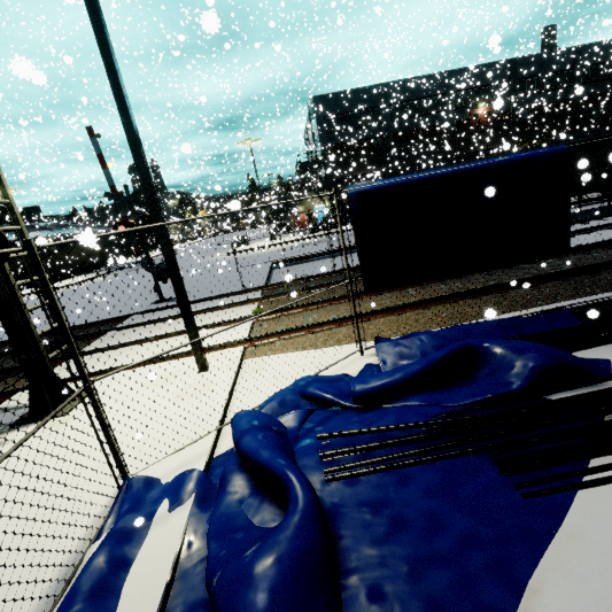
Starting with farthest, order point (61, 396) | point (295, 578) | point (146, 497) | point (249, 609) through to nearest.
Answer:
point (61, 396) > point (146, 497) > point (295, 578) > point (249, 609)

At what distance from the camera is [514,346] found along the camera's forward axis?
16.9ft

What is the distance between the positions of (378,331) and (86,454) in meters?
5.82

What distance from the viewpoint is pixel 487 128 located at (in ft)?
140

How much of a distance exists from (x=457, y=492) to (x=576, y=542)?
0.99 metres

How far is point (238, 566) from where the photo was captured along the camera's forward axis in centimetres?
281

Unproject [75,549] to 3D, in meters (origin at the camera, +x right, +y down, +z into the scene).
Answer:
(-2.35, 2.48, 3.77)

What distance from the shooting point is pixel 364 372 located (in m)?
6.49

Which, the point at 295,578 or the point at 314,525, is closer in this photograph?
the point at 295,578

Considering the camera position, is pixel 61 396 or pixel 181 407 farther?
pixel 61 396

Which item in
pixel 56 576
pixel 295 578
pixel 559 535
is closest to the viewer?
pixel 295 578

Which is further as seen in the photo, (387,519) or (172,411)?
(172,411)

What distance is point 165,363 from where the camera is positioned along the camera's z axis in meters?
8.74

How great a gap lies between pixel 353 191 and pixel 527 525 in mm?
5236

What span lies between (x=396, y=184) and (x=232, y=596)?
237 inches

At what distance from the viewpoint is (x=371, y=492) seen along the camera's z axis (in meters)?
3.79

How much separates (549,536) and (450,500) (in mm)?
827

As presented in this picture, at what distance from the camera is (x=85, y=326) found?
49.6ft

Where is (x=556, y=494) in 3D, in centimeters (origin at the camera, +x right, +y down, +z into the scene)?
(235, 177, 333)

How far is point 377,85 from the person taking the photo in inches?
1733

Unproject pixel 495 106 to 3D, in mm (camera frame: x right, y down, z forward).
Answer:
(3374, -3545, 6509)

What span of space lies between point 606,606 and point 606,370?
3.35 m

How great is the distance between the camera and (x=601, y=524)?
298 centimetres
